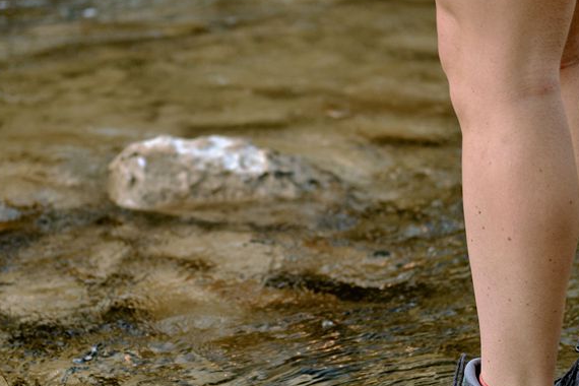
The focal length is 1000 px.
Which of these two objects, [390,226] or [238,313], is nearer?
[238,313]

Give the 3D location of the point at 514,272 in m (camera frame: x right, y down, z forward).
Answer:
(0.34, 0.12, 1.52)

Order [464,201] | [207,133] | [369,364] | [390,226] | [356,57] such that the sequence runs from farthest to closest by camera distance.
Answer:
[356,57], [207,133], [390,226], [369,364], [464,201]

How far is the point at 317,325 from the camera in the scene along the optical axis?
2.29 meters

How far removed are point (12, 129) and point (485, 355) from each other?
7.79 feet

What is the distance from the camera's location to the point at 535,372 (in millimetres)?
1577

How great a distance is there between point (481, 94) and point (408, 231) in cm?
133

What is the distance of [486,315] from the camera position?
1564 millimetres

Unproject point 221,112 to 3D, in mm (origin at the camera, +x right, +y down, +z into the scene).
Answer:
(-250, -298, 3698)

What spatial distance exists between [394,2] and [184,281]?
2911mm

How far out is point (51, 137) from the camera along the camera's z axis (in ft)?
11.3

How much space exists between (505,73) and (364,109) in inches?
88.0

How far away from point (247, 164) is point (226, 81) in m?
1.05

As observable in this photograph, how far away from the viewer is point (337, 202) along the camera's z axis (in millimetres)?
2998

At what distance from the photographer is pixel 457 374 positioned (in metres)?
1.69

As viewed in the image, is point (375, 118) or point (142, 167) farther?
point (375, 118)

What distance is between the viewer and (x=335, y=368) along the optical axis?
2.08 meters

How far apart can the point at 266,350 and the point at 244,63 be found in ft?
7.38

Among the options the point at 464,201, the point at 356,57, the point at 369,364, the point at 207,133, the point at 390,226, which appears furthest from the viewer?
the point at 356,57

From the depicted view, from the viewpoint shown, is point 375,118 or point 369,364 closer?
point 369,364

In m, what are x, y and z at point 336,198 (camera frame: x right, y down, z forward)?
(0.14, 0.02, 3.02)

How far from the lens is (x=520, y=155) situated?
4.87 feet

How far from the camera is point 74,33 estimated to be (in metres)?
4.73
